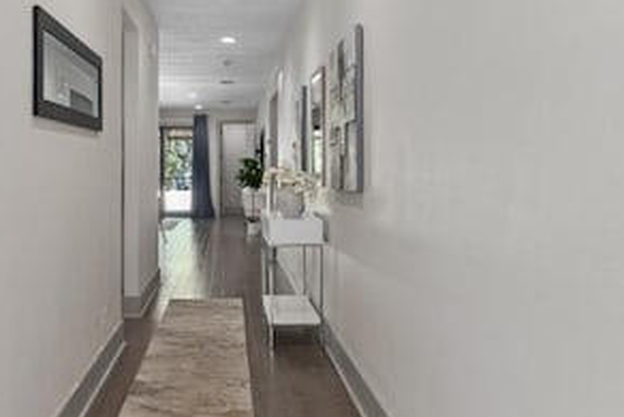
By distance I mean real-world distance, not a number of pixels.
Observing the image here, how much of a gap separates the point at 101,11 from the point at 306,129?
2.36m

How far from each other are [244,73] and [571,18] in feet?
31.2

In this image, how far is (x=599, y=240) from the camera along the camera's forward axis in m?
1.43

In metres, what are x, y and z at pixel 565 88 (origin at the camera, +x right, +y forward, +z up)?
(0.51, 1.55, 0.25)

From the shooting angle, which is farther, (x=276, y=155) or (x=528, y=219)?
(x=276, y=155)

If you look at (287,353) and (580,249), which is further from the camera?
(287,353)

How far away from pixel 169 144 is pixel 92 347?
540 inches

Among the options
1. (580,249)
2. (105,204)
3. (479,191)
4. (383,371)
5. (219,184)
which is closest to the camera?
(580,249)

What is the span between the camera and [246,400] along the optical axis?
3889 millimetres

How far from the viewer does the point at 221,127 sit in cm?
1698

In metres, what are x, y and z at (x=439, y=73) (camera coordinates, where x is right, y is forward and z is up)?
(0.41, 2.47, 0.45)

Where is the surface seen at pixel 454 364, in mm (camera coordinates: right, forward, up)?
(426, 2352, -476)

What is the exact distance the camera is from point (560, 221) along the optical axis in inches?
62.4

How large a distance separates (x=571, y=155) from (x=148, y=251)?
211 inches

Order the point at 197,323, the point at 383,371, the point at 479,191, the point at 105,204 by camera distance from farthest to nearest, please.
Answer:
the point at 197,323, the point at 105,204, the point at 383,371, the point at 479,191

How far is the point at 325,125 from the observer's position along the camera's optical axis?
4933 mm

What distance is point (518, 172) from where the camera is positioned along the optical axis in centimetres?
181

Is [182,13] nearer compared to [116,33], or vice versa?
[116,33]

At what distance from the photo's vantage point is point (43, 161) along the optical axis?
111 inches

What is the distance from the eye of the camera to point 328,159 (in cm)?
487

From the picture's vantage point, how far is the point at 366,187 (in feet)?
12.3

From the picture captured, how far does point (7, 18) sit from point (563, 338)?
1.91 meters

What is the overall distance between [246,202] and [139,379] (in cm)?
1062
